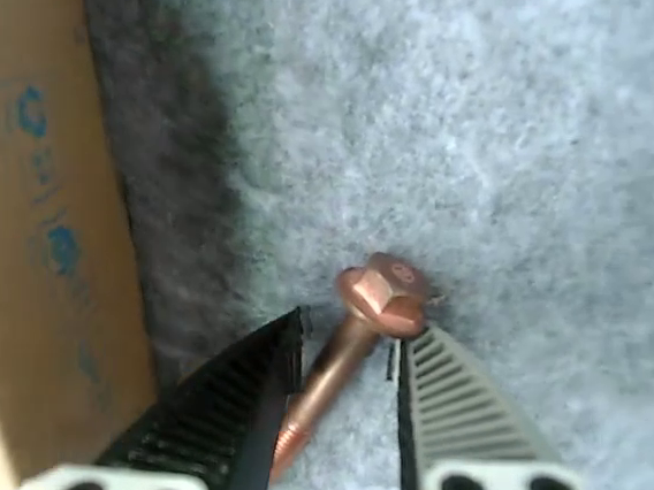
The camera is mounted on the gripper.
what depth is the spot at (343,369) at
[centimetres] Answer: 12.6 centimetres
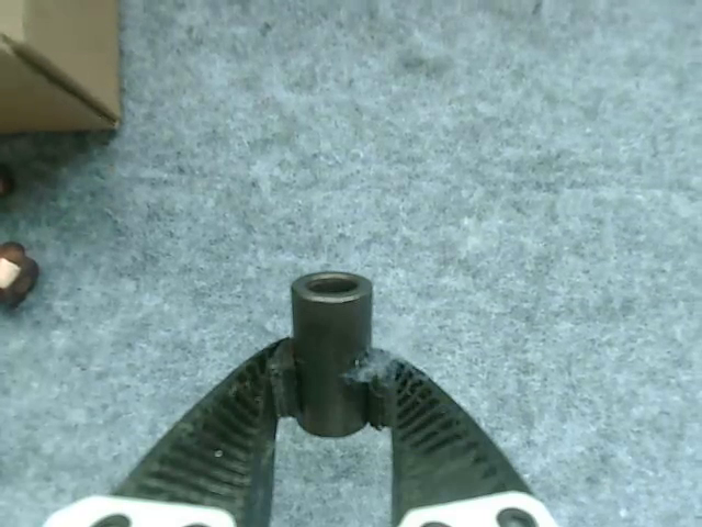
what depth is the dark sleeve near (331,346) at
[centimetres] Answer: 10.8 centimetres
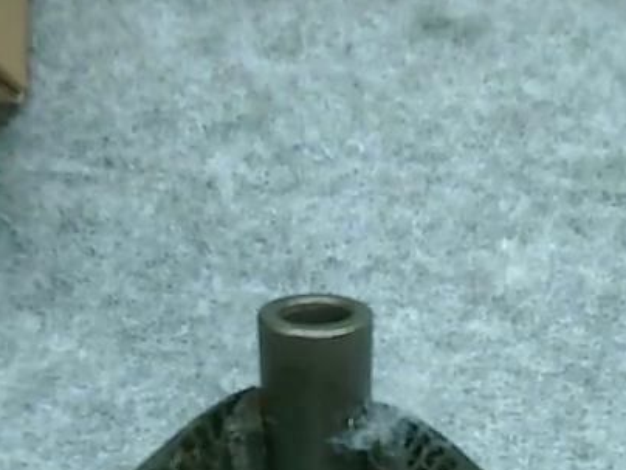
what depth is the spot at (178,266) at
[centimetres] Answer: 16.3 centimetres
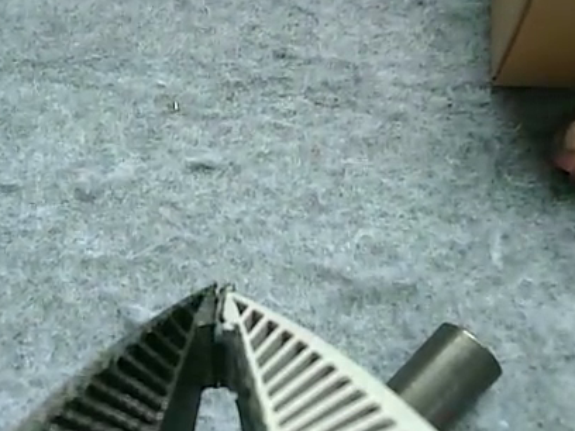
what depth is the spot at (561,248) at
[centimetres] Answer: 17.4 centimetres
